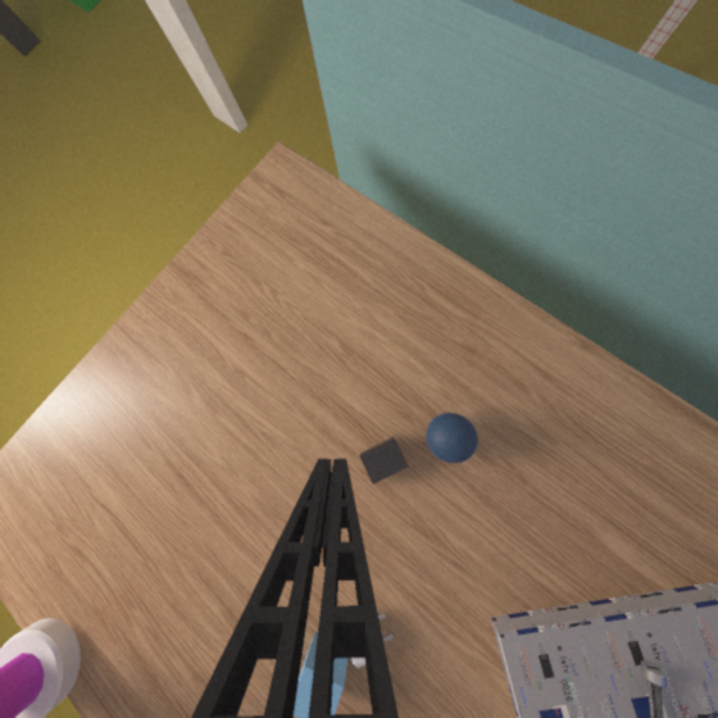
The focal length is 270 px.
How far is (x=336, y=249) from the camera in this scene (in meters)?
0.364

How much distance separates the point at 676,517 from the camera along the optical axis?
27.4 cm

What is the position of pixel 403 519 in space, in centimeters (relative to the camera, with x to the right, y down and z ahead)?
(4.9, 18.0, 30.0)

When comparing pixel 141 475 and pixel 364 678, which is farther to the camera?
pixel 141 475

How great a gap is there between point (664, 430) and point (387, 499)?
308 millimetres

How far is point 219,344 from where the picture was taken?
0.358 metres

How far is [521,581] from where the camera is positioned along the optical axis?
0.278m

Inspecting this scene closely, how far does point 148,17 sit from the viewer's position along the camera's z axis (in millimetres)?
1603

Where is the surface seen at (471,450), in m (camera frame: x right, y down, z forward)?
(0.110, 0.090, 0.262)

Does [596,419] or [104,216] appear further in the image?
[104,216]

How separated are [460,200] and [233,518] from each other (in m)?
0.541

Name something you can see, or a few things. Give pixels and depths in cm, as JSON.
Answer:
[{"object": "ball", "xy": [451, 437], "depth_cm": 26.0}, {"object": "block", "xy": [384, 460], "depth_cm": 29.2}, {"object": "book", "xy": [610, 653], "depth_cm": 24.5}, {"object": "bolt", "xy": [654, 686], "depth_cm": 23.0}]

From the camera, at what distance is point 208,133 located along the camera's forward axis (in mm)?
1407

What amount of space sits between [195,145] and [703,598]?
212.1 cm

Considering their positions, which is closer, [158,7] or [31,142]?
[158,7]

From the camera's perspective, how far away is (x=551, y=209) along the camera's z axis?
0.334 m

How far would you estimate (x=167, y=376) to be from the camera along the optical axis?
35.8cm

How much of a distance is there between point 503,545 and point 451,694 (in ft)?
0.495
